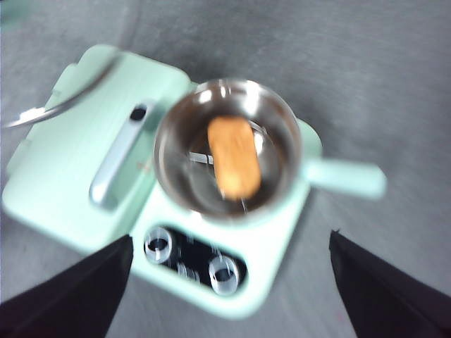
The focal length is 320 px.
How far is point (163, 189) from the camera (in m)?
0.316
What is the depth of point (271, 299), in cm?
41.0
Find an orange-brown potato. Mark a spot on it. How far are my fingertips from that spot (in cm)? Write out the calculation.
Where the fingertips would meet: at (233, 244), depth ≈ 12.3 cm
Orange-brown potato: at (230, 135), depth ≈ 32.4 cm
Forward = object depth − fingertip depth = 32.4 − 12.3 = 20.1 cm
Right of the fingertips ≈ -0.1 cm
Down from the fingertips ≈ -6.3 cm
Total distance = √(forward² + right² + down²) = √(20.1² + (-0.1)² + (-6.3)²) = 21.1 cm
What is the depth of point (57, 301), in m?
0.078
